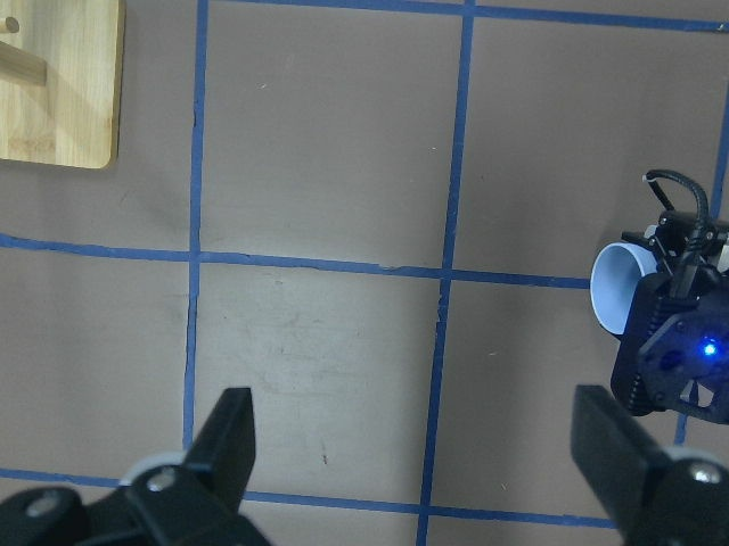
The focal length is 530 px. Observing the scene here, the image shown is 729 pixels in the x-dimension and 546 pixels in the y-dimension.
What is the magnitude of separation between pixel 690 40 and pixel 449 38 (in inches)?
8.44

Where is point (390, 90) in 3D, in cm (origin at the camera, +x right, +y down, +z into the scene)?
(1.5, -16.4, 48.2)

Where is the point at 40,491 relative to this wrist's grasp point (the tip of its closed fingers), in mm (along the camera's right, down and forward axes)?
(-71, 1, -65)

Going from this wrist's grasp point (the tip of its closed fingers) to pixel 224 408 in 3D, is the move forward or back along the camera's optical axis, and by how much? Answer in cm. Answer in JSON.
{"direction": "back", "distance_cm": 3.0}

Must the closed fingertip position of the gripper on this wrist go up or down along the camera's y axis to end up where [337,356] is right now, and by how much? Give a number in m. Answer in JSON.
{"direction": "down", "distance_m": 0.043}

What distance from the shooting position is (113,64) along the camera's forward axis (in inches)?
18.75

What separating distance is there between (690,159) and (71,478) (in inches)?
26.24

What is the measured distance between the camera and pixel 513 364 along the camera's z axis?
19.92 inches

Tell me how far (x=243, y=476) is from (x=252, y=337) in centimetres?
38.5

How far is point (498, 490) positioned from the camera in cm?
52.0

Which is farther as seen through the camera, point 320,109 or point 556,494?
point 556,494

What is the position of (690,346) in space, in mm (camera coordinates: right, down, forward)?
(188, 45, 315)

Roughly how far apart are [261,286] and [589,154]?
326 mm

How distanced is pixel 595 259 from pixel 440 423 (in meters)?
0.21

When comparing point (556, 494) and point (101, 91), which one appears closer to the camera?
point (101, 91)

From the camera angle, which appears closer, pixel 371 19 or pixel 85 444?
pixel 371 19

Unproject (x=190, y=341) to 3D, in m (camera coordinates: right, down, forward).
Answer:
(-0.175, 0.068, 0.511)

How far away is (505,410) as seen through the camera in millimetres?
511

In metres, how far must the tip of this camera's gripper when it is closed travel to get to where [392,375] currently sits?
0.36

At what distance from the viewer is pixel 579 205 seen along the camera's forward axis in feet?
1.60

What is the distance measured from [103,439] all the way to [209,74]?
0.37m

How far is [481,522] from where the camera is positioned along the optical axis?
524mm

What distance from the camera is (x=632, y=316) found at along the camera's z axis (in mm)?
347

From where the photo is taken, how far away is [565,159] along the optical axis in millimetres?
485

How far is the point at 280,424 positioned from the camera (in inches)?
20.38
